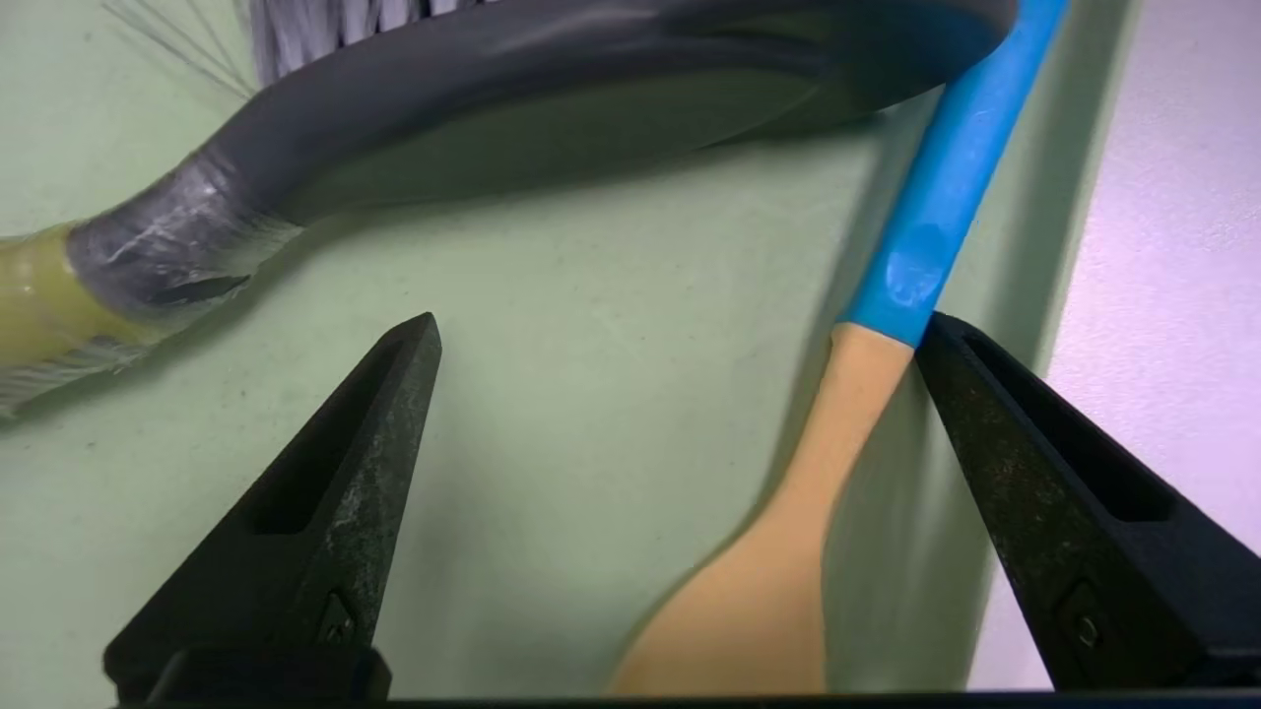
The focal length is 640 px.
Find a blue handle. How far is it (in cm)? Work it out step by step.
Location: (982, 99)
Edges: (921, 146), (990, 178)
Size in pixels = sqrt((990 - 921)^2 + (178 - 146)^2) = 76 px
True size ≈ 1.4 cm
Depth = focal length * true size / size in pixels = 640 * 1.4 / 76 = 11.8 cm
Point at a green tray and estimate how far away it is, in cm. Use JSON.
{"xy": [636, 293], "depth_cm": 13.5}
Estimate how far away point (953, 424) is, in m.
0.107
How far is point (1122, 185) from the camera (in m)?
0.135
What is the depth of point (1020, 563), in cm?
8.9
